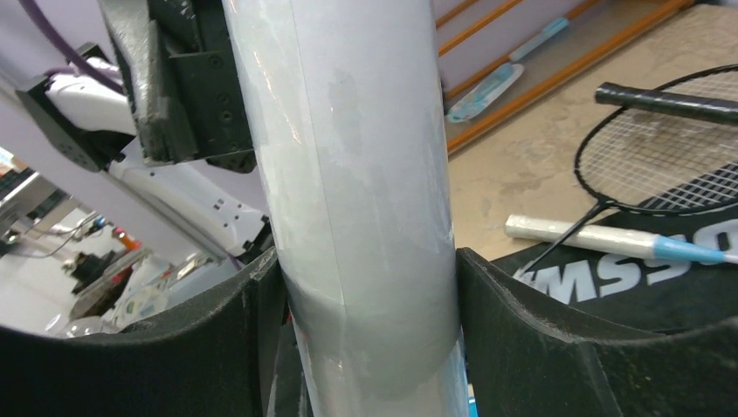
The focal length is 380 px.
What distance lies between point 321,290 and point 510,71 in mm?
709

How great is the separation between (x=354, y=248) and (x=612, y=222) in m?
0.41

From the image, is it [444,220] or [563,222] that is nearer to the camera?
[444,220]

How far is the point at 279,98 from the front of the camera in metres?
0.10

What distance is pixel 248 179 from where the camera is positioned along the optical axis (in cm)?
83.9

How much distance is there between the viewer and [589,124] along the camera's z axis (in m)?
0.53

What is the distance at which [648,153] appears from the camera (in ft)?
1.38

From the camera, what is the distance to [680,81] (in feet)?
1.50

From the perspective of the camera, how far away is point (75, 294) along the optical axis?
1.51 meters

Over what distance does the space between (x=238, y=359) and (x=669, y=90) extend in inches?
24.01

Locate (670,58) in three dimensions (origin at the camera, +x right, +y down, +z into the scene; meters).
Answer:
(0.429, -0.214, 0.528)

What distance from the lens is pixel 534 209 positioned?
48.7 cm

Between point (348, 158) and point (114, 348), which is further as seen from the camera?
point (348, 158)

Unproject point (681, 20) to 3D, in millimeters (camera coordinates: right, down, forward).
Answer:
(477, -287, 567)

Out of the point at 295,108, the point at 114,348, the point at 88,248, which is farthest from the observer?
the point at 88,248

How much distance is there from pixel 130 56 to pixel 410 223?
120mm

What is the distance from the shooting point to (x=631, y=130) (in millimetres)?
450

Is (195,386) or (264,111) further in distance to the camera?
(264,111)

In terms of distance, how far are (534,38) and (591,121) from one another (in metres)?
0.28

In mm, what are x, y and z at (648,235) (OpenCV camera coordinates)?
(264, 25, 349)

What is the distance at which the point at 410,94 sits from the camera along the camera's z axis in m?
0.10

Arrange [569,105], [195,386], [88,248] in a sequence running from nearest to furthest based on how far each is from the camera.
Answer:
[195,386], [569,105], [88,248]

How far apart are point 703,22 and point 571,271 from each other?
0.45 m
